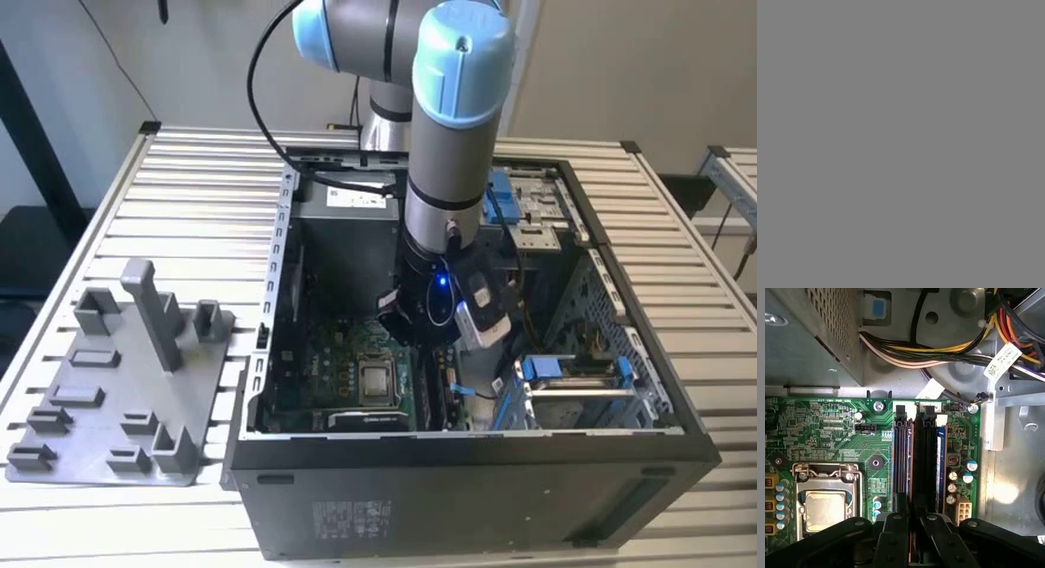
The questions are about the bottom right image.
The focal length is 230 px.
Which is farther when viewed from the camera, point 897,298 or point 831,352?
point 897,298

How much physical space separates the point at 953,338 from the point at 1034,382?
0.073 metres

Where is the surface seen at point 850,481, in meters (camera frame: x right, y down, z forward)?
(-0.042, 0.041, 0.176)

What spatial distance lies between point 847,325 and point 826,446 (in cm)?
9.6

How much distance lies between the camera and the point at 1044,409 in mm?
205

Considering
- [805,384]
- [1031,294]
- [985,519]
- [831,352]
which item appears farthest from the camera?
[985,519]

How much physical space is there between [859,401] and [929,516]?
0.097m

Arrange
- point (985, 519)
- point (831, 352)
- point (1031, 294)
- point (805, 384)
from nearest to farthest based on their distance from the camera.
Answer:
point (831, 352) → point (1031, 294) → point (805, 384) → point (985, 519)

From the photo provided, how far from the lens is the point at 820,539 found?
88 mm

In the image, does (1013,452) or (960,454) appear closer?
(960,454)

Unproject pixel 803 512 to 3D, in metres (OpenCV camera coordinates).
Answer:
(-0.078, 0.065, 0.174)

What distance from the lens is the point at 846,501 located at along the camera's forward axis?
0.176 meters

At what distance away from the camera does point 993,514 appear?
209mm

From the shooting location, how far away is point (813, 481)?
0.567 ft

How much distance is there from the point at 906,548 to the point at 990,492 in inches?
5.74

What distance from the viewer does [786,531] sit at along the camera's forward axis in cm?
17.6

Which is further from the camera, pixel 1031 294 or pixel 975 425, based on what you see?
pixel 975 425

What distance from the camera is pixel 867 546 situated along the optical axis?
0.103 meters

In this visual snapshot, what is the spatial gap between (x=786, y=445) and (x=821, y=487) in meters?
0.041

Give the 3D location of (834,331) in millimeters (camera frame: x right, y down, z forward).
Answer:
(-25, -34, 81)

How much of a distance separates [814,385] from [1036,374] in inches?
6.39

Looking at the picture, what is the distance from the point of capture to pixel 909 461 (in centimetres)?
14.8

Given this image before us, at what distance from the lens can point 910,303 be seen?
18.3 cm
